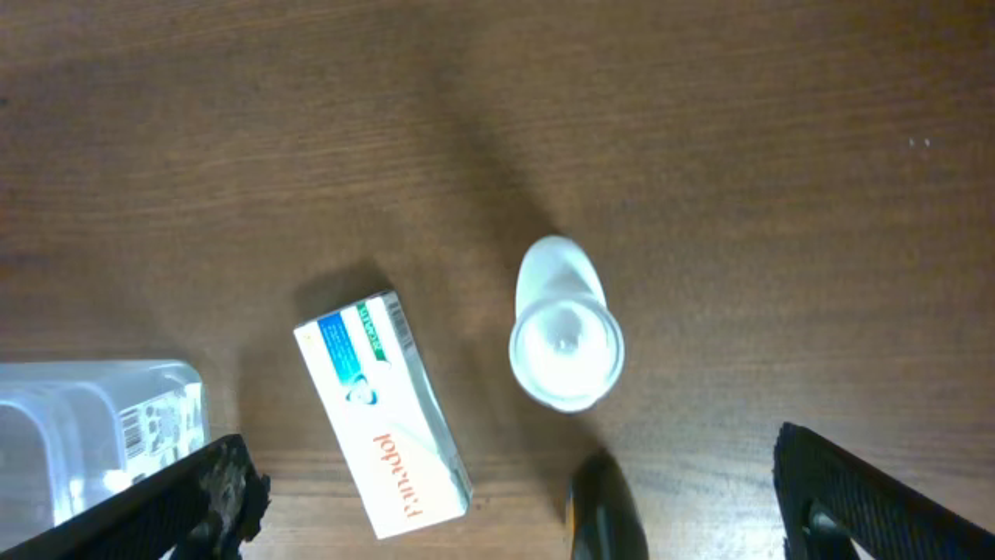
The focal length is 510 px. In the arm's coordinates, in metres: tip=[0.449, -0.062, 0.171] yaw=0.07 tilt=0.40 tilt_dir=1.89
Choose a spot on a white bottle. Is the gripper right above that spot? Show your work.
White bottle: pixel (565, 347)
Spot straight below the gripper: (528, 329)
Gap right in the image: about 0.015 m
Gap up in the image: about 0.013 m (as if seen from straight overhead; perspective puts the point's pixel below the landing spot)
Image right, in the arm's axes = (cos(yaw), sin(yaw)) = (cos(0.07), sin(0.07)) = (0.998, 0.070)
Image up, in the arm's axes = (-sin(yaw), cos(yaw)) = (-0.070, 0.998)
Move = gap right * image right + gap up * image up = 0.015 * (0.998, 0.070) + 0.013 * (-0.070, 0.998) = (0.014, 0.014) m
Goal = tip + move = (0.449, -0.062) + (0.014, 0.014) = (0.463, -0.048) m
Distance to move = sqrt(0.014^2 + 0.014^2) = 0.01980 m
Lined up (within 0.02 m)? 0.01980 < 0.02, so yes
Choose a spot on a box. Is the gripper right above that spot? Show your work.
Box: pixel (358, 343)
Spot straight below the gripper: (528, 329)
Gap right in the image: about -0.085 m
Gap up in the image: about -0.005 m
Image right, in the arm's axes = (cos(yaw), sin(yaw)) = (cos(0.07), sin(0.07)) = (0.998, 0.070)
Image up, in the arm's axes = (-sin(yaw), cos(yaw)) = (-0.070, 0.998)
Move = gap right * image right + gap up * image up = -0.085 * (0.998, 0.070) + (-0.005) * (-0.070, 0.998) = (-0.084, -0.011) m
Goal = tip + move = (0.449, -0.062) + (-0.084, -0.011) = (0.365, -0.073) m
Distance to move = sqrt((-0.084)^2 + (-0.011)^2) = 0.085 m
Lined up (within 0.02 m)? 0.085 >= 0.02, so no
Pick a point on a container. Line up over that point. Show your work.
Container: pixel (101, 419)
Spot straight below the gripper: (528, 329)
Gap right in the image: about -0.187 m
Gap up in the image: about -0.035 m
Image right, in the arm's axes = (cos(yaw), sin(yaw)) = (cos(0.07), sin(0.07)) = (0.998, 0.070)
Image up, in the arm's axes = (-sin(yaw), cos(yaw)) = (-0.070, 0.998)
Move = gap right * image right + gap up * image up = -0.187 * (0.998, 0.070) + (-0.035) * (-0.070, 0.998) = (-0.184, -0.048) m
Goal = tip + move = (0.449, -0.062) + (-0.184, -0.048) = (0.265, -0.110) m
Distance to move = sqrt((-0.184)^2 + (-0.048)^2) = 0.190 m
Lined up before moving (within 0.02 m)? 0.190 >= 0.02, so no
